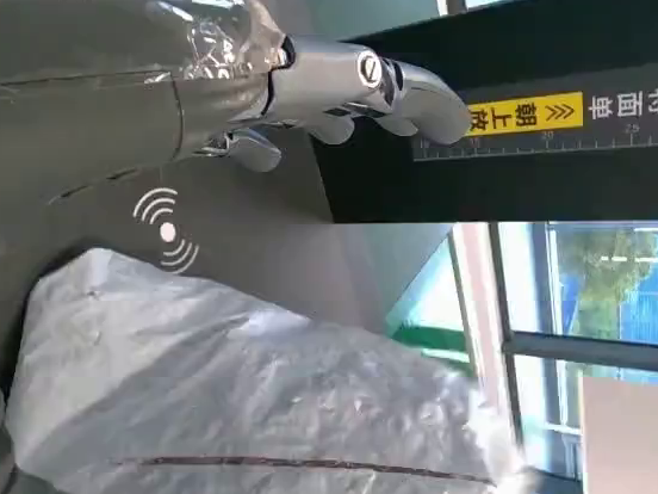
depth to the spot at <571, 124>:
31.1 centimetres
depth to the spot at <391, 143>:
38.9 centimetres
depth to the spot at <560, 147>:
32.1 centimetres
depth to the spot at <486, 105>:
33.6 centimetres
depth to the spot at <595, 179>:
31.6 centimetres
